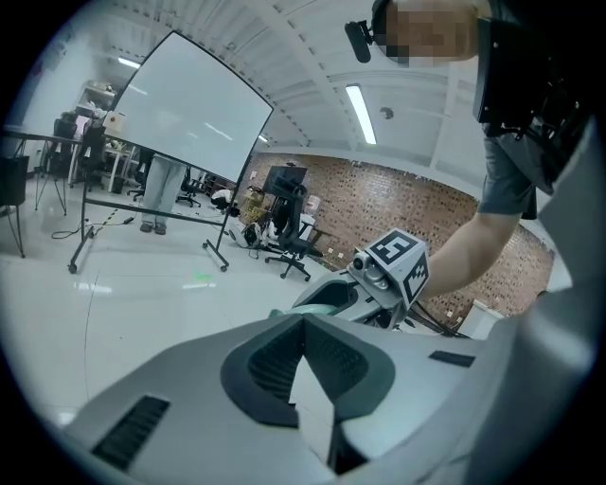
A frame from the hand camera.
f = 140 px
**Could you work out the distance between pixel (218, 247) and pixel (410, 137)?
A. 4.61 m
B. 12.53 m
C. 7.60 m**
A

**what is distance of the brick wall at pixel (398, 203) to the camera
A. 3.22 m
B. 5.04 m**
A

**I'd like to know the distance between pixel (393, 195) and the brick wall at pixel (398, 203).
A. 0.24 m
B. 0.16 m**
A

**Determine the additional camera distance of pixel (402, 141) over pixel (218, 247).
A. 1.06 m
B. 0.54 m
C. 4.10 m
D. 2.09 m**
A

**Let me know the depth of pixel (407, 134).
A. 2.54 m
B. 7.21 m
C. 4.28 m**
A

**How far away from the viewer does pixel (393, 195) sit?
A. 3.29 m
B. 1.94 m**
A

**Depth check: which is nearer the camera, pixel (193, 196) or pixel (410, 137)?
A. pixel (410, 137)
B. pixel (193, 196)**
A

**Find the distance between pixel (331, 137) and the camera.
A. 1.90 m
B. 19.16 m
C. 4.11 m
D. 8.87 m**
C

